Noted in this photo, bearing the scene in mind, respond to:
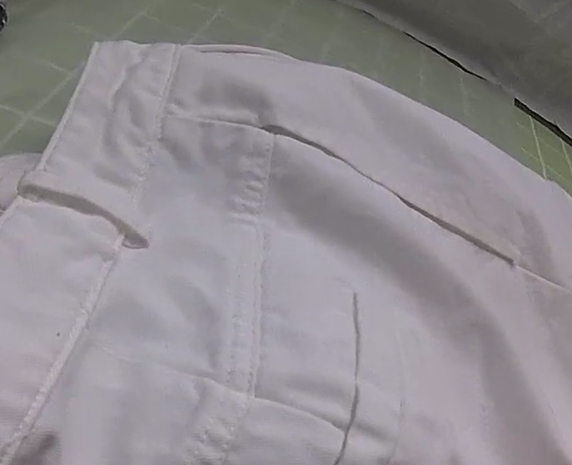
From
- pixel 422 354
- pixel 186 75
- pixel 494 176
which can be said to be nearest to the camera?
pixel 422 354

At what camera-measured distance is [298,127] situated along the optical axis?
220 mm

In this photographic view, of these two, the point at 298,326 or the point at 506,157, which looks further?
the point at 506,157

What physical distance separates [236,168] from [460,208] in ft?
0.31

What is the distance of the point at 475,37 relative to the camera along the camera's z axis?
0.51 meters

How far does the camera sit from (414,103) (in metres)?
0.26

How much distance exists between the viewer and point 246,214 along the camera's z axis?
20.2 cm

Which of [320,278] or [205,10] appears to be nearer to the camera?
[320,278]

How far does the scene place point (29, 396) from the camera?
0.422 feet

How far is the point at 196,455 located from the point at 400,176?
0.14 meters

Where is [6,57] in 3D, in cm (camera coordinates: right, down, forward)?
(-13.7, -9.8, 29.2)

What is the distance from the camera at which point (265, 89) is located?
8.89 inches

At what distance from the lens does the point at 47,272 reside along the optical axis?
156 millimetres

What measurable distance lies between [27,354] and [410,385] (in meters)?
0.11

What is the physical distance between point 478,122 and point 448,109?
0.097 ft

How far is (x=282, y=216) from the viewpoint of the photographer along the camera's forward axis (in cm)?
20.5

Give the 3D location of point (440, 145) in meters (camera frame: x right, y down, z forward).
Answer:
(0.064, -0.038, 0.253)

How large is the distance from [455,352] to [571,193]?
32.7 cm

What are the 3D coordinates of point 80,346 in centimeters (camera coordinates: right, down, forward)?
(-5.1, 2.8, 14.8)

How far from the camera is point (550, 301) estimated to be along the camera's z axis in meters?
0.25

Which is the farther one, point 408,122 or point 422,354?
point 408,122

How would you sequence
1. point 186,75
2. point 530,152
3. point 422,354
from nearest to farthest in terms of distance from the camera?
point 422,354
point 186,75
point 530,152

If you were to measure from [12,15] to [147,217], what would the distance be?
215mm
